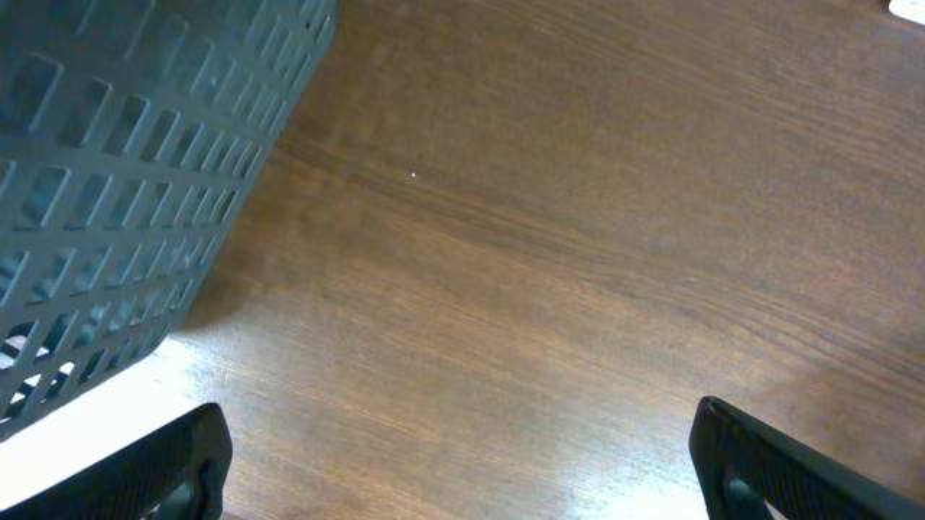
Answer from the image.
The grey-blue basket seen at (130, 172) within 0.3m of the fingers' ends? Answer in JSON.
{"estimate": true}
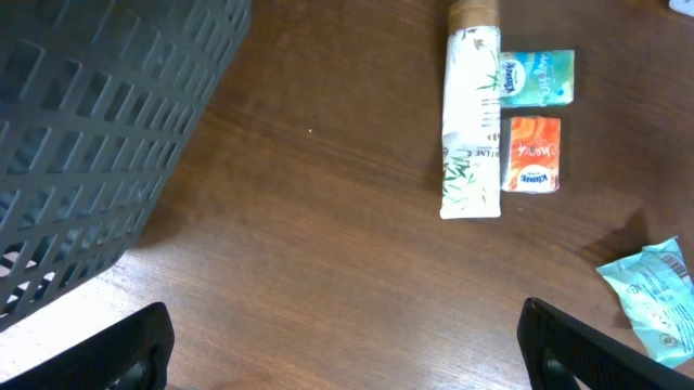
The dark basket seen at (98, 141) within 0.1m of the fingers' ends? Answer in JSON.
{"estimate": false}
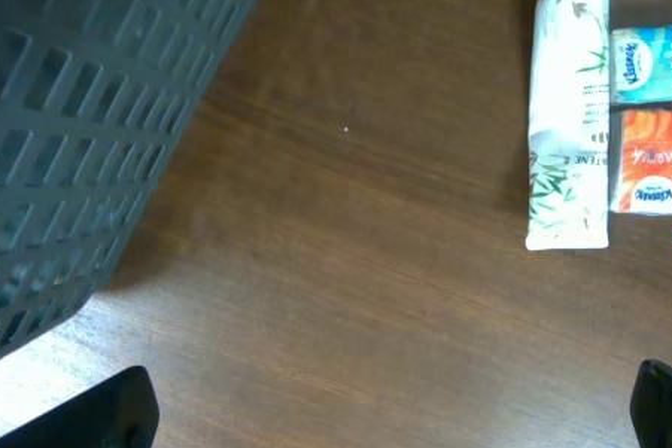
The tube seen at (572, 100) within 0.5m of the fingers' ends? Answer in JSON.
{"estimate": true}
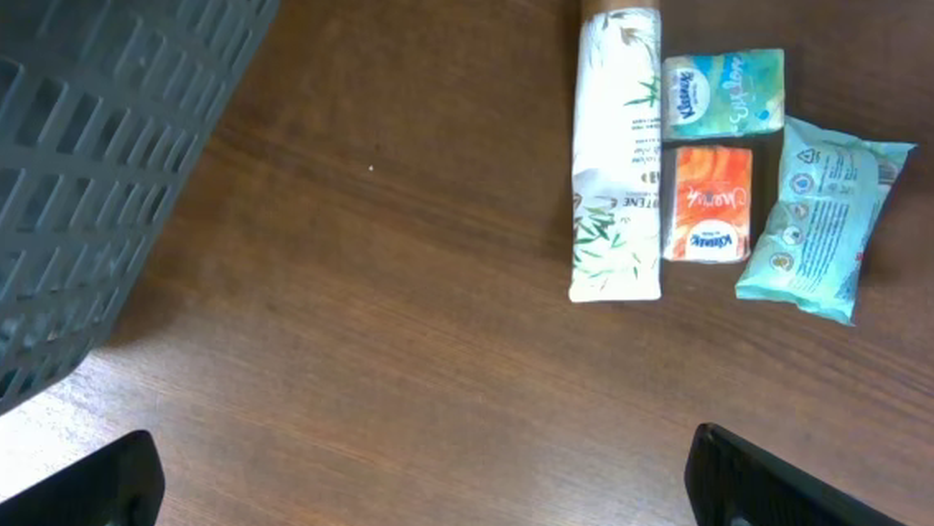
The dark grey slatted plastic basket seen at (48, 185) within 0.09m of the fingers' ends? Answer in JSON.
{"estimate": false}
